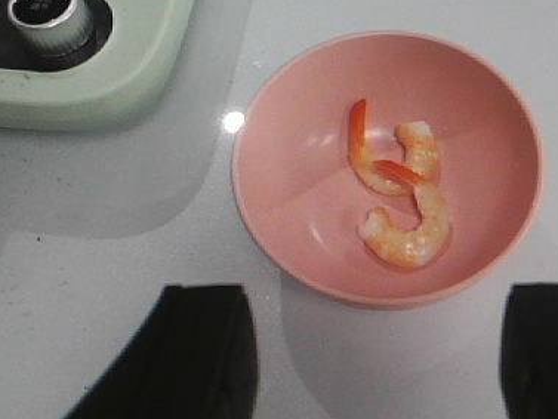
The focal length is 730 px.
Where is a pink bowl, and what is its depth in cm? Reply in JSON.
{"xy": [304, 203], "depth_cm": 35.5}
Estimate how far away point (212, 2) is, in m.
0.441
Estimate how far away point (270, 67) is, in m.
0.416
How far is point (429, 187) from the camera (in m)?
0.356
